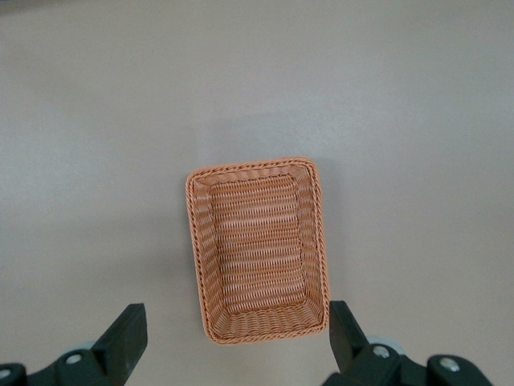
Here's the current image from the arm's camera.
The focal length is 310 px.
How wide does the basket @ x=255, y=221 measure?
9.5 in
